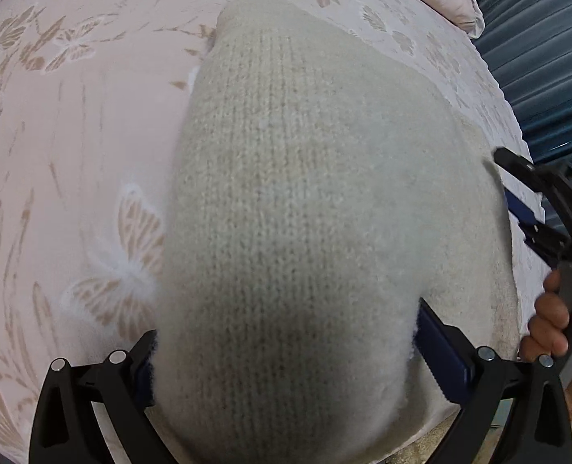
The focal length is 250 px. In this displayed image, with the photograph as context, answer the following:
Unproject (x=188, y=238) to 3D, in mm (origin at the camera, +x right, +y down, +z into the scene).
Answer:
(-33, 2, 81)

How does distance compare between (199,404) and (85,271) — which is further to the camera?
(85,271)

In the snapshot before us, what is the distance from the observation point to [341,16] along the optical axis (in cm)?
23.3

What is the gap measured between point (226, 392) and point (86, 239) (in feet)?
0.314

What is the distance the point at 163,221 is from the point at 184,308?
56 millimetres

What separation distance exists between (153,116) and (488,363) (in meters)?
0.187

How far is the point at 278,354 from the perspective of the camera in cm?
7.2

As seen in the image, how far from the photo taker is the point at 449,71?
0.365 metres

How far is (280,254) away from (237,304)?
0.020 m

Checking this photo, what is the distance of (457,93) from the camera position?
13.31 inches

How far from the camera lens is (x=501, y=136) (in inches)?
16.96

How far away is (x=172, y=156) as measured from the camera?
0.398 feet

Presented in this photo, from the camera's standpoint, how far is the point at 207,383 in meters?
0.067

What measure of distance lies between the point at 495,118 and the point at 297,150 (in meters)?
0.717

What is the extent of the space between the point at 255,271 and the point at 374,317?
0.047 meters

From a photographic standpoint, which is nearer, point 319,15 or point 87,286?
point 87,286

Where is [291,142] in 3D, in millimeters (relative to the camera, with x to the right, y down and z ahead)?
(2, -32, 87)

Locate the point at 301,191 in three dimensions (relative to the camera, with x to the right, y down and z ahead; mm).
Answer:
(5, -13, 83)

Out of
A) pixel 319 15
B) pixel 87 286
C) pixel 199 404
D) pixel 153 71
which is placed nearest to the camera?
pixel 199 404

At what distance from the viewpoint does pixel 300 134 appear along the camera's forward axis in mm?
89

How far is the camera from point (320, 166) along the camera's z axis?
8.8cm

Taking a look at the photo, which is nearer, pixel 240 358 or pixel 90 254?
pixel 240 358

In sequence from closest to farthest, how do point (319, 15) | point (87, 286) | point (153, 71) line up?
1. point (87, 286)
2. point (153, 71)
3. point (319, 15)
